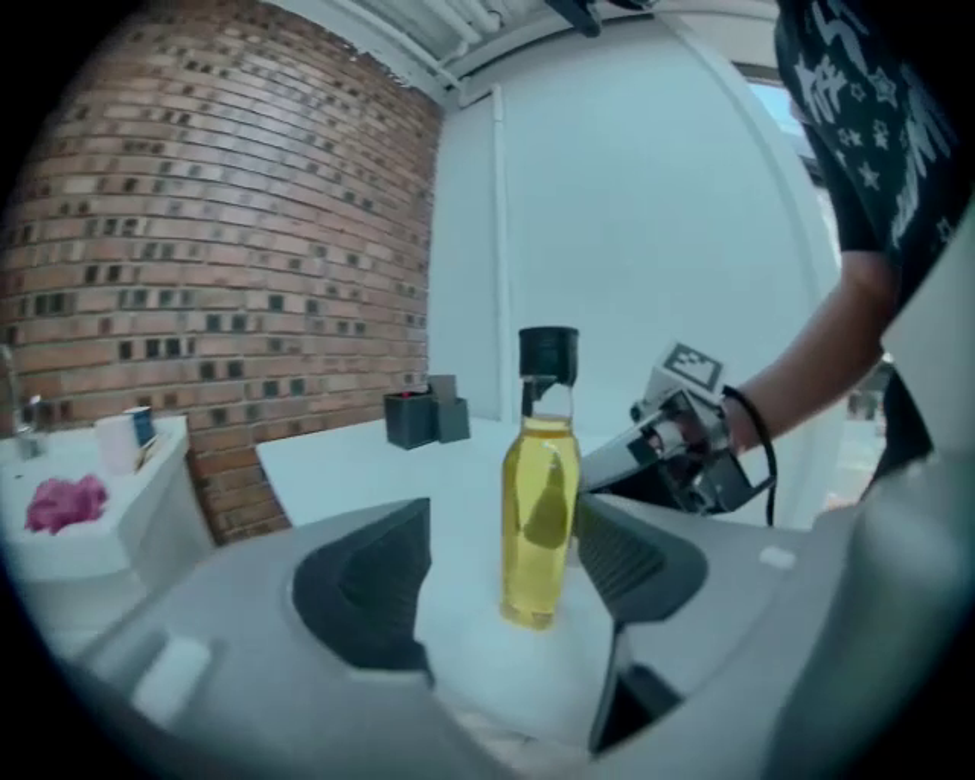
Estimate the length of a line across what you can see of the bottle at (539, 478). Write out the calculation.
Physical size: about 3.9 cm
Opposite edges: (503, 478), (577, 479)
Size in the image = sqrt((577 - 503)^2 + (479 - 478)^2) = 74 px
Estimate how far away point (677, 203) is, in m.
0.427
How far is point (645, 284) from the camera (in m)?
0.511
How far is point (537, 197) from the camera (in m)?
0.632
